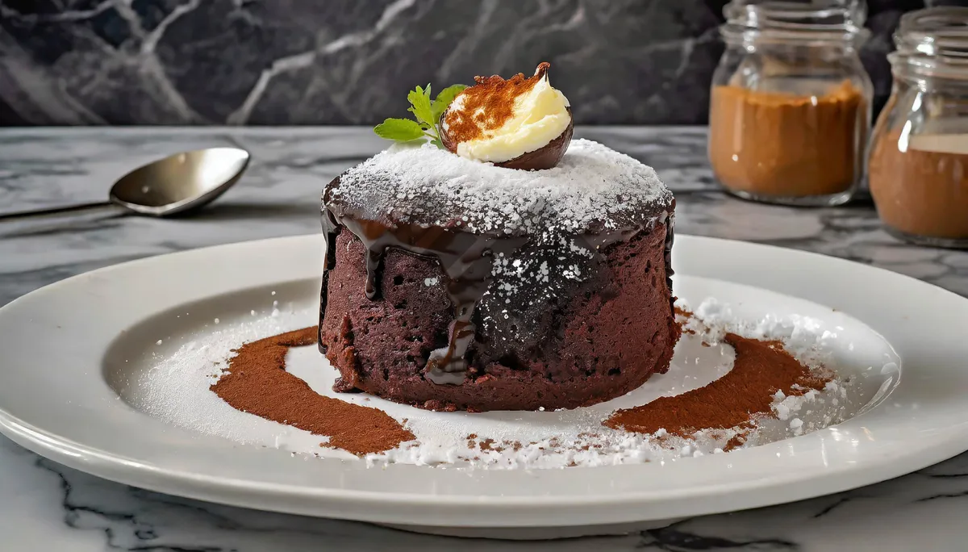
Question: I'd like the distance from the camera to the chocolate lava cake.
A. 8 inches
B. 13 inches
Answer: B

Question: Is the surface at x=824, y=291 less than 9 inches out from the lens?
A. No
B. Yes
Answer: A

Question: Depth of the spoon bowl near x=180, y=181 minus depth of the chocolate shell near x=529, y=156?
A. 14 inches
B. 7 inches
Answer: B

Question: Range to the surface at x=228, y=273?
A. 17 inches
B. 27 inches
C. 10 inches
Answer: A

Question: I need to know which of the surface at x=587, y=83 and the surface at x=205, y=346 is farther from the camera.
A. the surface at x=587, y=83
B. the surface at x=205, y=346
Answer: A

